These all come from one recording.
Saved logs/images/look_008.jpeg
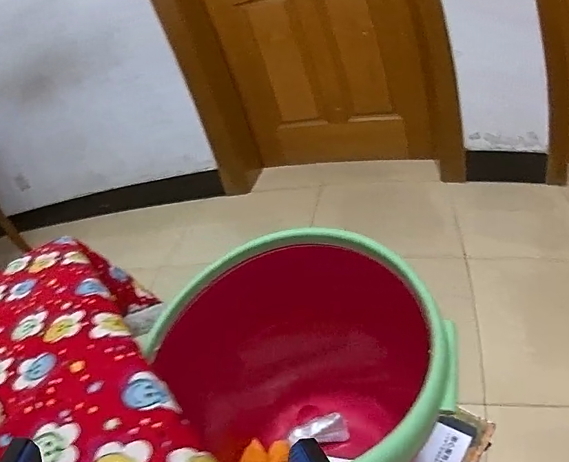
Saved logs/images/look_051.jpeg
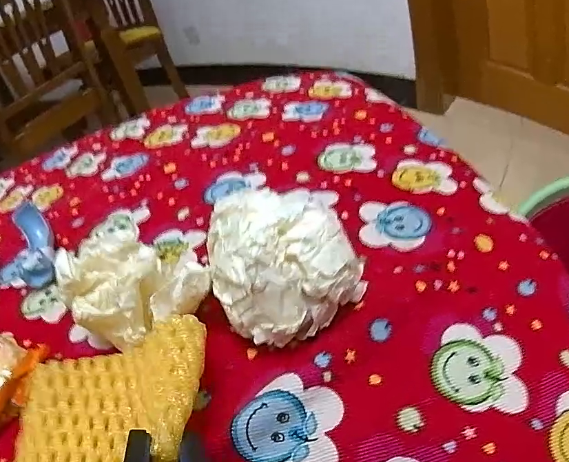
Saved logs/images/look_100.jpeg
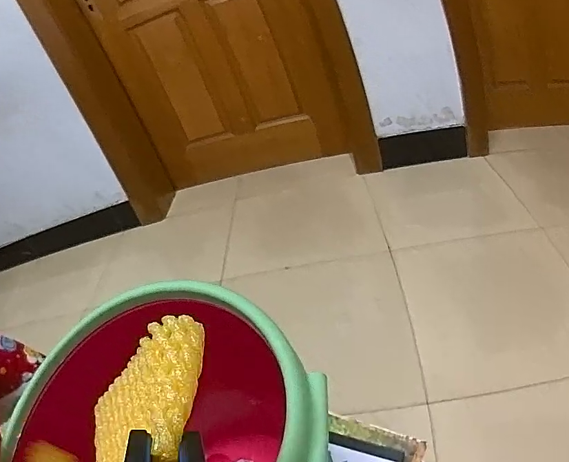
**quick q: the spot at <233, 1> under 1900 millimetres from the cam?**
yes

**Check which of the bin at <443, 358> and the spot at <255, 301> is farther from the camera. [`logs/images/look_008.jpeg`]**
I'd go with the spot at <255, 301>.

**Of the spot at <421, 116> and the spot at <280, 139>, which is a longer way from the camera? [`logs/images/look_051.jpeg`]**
The spot at <421, 116>, I'd say.

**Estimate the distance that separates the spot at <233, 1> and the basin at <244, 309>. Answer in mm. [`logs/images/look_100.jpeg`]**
1482 millimetres or so.

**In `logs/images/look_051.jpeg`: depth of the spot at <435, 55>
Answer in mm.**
About 1431 millimetres.

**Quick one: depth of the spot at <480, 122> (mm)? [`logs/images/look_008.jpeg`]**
Roughly 1407 millimetres from the viewpoint.

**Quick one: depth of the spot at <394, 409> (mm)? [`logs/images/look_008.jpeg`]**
435 millimetres from the camera.

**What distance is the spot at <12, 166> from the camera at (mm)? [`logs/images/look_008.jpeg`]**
Somewhere near 1921 millimetres.

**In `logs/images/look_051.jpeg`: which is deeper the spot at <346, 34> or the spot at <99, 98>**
The spot at <346, 34> is the farther one.

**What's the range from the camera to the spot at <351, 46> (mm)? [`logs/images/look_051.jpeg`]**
1623 millimetres or so.

